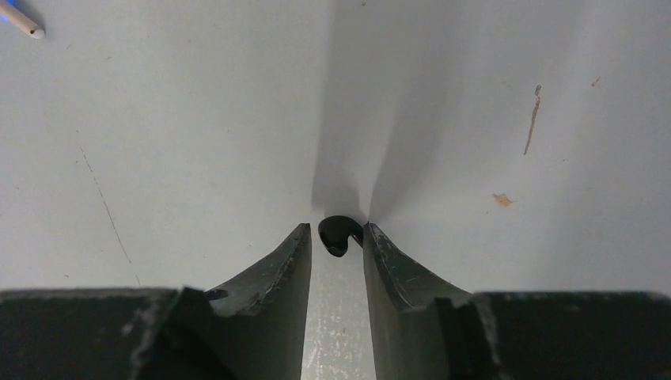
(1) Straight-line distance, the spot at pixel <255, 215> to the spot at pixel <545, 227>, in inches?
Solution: 5.1 inches
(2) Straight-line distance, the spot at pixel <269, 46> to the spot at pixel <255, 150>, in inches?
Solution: 1.7 inches
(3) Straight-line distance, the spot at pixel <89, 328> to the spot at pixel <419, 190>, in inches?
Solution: 5.0 inches
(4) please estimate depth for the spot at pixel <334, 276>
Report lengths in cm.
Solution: 17.0 centimeters
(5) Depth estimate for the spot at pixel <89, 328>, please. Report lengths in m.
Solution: 0.032 meters
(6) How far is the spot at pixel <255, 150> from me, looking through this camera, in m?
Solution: 0.152 meters
